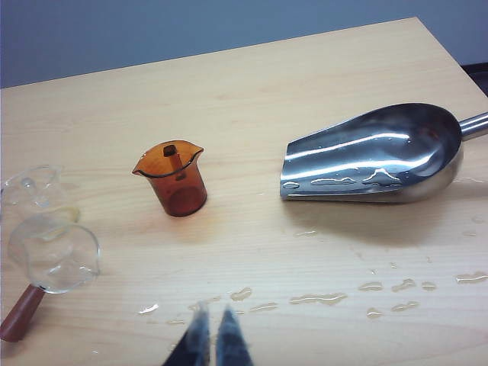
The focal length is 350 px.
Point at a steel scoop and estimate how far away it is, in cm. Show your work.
Position in the image: (374, 156)
Edge pixels: (285, 153), (463, 153)
Size in the image = 463 - 285 = 178 px
Real size ≈ 16.5 cm
Depth = focal length × real size / size in the image = 350 × 16.5 / 178 = 32.4 cm
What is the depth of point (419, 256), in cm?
28.2
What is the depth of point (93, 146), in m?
0.510
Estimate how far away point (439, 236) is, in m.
0.293
